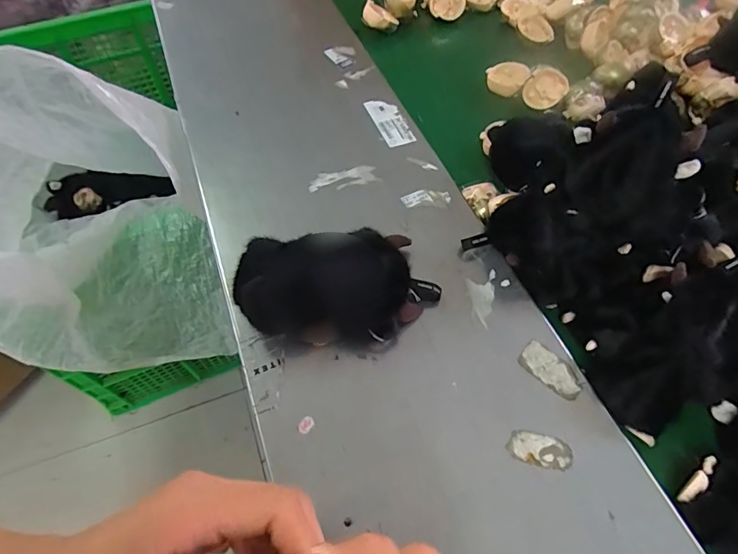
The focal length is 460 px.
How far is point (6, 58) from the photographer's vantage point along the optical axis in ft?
1.245

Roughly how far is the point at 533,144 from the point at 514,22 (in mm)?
315

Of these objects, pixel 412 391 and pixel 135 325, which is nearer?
pixel 412 391

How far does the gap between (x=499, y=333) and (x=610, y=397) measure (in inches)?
3.53

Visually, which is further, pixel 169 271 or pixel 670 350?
pixel 169 271

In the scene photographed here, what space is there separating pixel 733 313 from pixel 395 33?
1.706 ft

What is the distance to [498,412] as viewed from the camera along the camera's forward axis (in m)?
0.331

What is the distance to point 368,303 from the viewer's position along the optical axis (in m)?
0.358

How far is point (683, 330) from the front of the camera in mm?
314

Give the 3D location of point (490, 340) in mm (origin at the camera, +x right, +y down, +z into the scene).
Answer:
(96, 50, 362)

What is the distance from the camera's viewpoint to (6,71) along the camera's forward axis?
0.398 metres

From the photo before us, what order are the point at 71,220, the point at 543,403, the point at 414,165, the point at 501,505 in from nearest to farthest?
the point at 501,505
the point at 543,403
the point at 414,165
the point at 71,220

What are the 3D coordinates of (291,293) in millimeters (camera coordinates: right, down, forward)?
(-60, 13, 353)

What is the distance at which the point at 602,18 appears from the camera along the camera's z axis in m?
0.585

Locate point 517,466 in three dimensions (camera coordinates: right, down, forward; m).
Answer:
(0.101, 0.129, 0.311)

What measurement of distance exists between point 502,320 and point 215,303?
462mm

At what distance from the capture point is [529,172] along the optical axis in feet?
1.359

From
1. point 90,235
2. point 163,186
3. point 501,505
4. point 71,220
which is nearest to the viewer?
point 501,505

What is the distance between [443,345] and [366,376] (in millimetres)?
66

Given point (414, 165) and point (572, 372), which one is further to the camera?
point (414, 165)

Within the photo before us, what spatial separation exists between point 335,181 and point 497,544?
0.333m

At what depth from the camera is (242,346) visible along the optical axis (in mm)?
360

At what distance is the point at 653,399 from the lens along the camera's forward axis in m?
0.315
